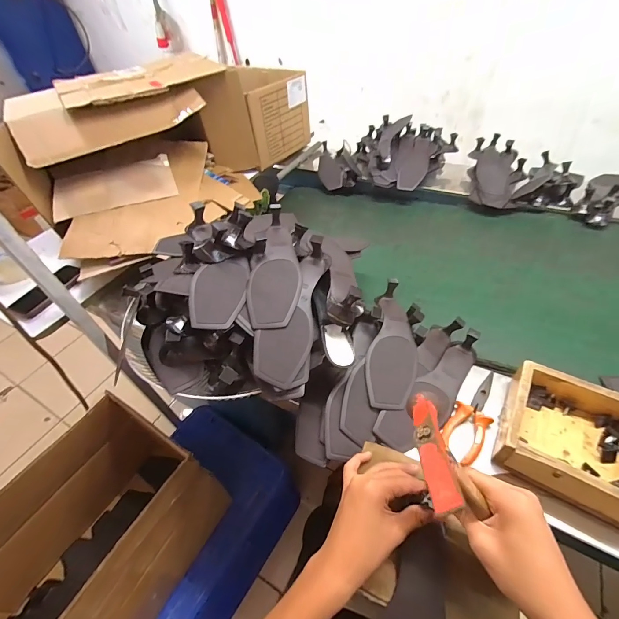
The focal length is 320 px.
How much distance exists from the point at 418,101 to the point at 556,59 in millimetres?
595

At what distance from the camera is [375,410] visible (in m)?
0.485

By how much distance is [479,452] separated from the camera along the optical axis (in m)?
0.435

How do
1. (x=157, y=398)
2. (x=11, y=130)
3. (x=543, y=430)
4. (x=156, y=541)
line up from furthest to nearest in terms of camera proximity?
(x=157, y=398)
(x=11, y=130)
(x=156, y=541)
(x=543, y=430)

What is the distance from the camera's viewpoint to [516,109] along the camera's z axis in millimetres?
1539

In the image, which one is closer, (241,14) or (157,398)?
(157,398)

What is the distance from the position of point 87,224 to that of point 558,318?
1.060 meters

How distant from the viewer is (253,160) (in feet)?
3.507

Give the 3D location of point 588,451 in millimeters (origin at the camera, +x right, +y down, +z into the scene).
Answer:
(371, 188, 426)

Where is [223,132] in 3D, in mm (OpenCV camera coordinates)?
(-268, -552, 998)

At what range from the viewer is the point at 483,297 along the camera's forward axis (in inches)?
28.09

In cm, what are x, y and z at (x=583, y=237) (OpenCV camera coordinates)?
(69.0, -18.0, 80.6)

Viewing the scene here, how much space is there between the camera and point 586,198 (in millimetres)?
813

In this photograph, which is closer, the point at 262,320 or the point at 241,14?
the point at 262,320

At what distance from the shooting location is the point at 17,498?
0.667 m

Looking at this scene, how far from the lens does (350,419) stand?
478 millimetres

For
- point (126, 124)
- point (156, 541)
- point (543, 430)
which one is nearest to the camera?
point (543, 430)

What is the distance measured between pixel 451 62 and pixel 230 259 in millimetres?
1753

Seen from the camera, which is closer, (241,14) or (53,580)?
(53,580)

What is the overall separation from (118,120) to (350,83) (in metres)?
1.500

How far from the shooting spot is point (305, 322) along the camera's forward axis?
1.571 ft

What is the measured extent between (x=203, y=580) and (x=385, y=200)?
118.0 cm

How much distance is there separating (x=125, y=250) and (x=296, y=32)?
1856 millimetres
